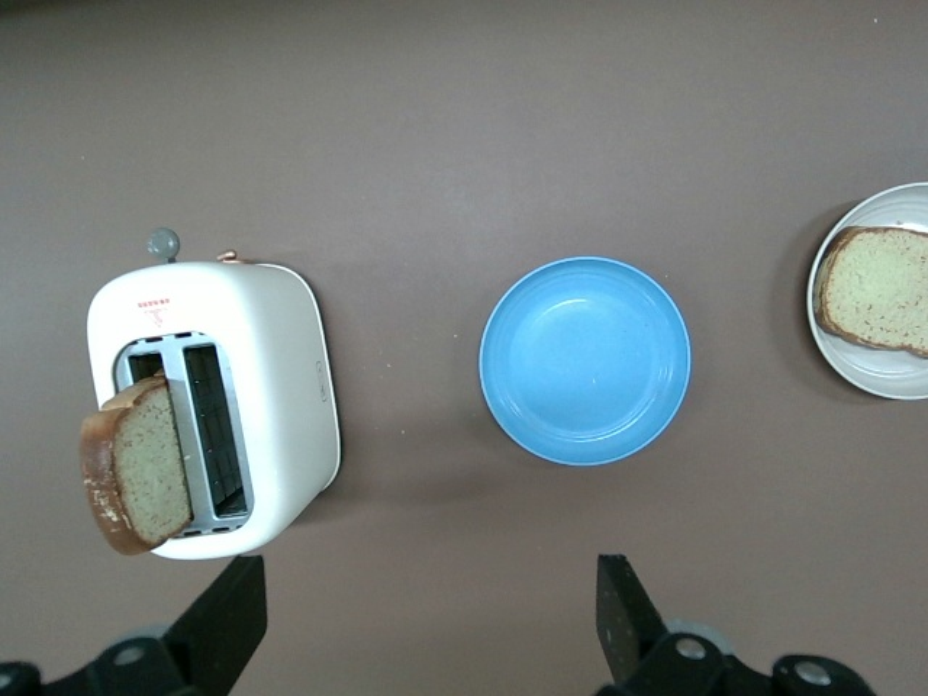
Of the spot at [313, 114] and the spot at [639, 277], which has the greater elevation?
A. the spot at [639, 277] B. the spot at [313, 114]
A. the spot at [639, 277]

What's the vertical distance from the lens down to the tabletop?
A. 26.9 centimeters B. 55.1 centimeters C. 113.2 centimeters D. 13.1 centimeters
B. 55.1 centimeters

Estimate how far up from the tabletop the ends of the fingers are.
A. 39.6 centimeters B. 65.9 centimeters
A. 39.6 centimeters

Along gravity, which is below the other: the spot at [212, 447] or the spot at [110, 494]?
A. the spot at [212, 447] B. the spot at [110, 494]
A. the spot at [212, 447]

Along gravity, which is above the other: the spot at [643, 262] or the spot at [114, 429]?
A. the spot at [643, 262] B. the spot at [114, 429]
B. the spot at [114, 429]

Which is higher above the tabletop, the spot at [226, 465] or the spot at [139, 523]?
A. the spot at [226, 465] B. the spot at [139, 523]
B. the spot at [139, 523]

